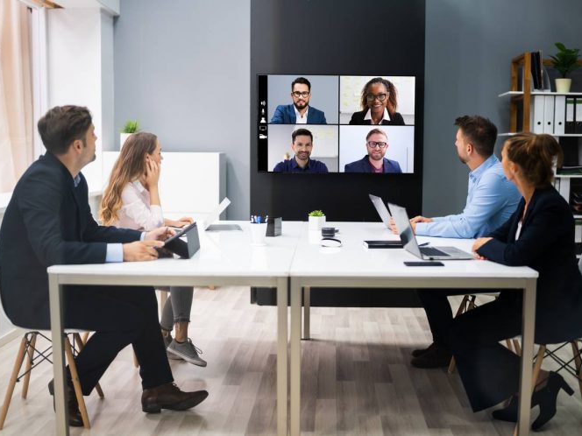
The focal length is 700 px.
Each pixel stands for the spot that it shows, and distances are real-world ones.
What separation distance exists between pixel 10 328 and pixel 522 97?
185 inches

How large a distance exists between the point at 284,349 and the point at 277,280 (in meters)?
0.27

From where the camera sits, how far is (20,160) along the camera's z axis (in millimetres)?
5657

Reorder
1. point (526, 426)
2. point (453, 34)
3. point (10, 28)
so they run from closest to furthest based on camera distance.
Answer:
1. point (526, 426)
2. point (10, 28)
3. point (453, 34)

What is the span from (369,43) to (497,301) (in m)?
3.04

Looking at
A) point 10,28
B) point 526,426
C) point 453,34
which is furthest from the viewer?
point 453,34

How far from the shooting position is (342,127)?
5646 millimetres

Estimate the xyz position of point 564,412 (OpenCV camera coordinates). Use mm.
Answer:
(1242, 887, 3197)

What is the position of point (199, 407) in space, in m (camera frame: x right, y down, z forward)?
(-0.43, 0.88, 3.26)

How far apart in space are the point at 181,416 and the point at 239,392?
402 mm

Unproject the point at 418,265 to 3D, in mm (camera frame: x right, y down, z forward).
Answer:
(504, 189, 2775)

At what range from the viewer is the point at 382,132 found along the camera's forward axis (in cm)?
564

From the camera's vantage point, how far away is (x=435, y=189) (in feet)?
22.1

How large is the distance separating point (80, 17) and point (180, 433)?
4.59 metres

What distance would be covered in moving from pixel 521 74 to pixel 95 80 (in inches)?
156

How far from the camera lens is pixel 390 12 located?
217 inches

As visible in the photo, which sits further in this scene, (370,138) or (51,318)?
(370,138)

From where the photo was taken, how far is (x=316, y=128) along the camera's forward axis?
5.66 m

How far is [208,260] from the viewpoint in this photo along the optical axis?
287 cm

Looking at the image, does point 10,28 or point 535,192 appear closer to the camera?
point 535,192

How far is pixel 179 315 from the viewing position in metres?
3.87

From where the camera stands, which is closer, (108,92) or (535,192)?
(535,192)

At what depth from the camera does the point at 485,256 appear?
9.58 ft
